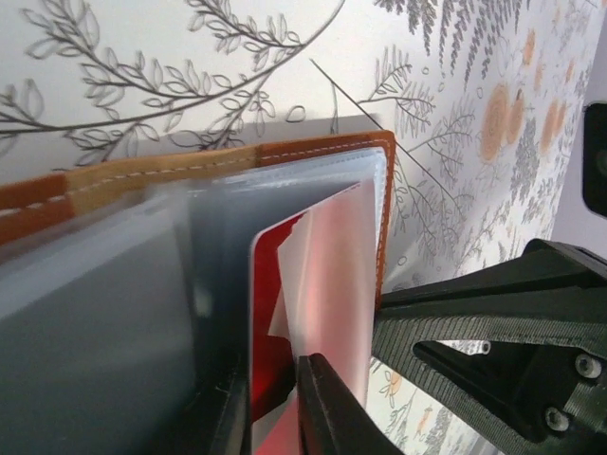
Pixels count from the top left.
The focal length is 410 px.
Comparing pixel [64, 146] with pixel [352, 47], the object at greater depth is pixel [352, 47].
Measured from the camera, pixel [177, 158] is 7.4 cm away.
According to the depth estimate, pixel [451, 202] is 20.1 cm from the camera.
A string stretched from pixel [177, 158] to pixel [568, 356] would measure 13.5 cm.
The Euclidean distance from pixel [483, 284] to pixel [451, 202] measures 6.1 cm.
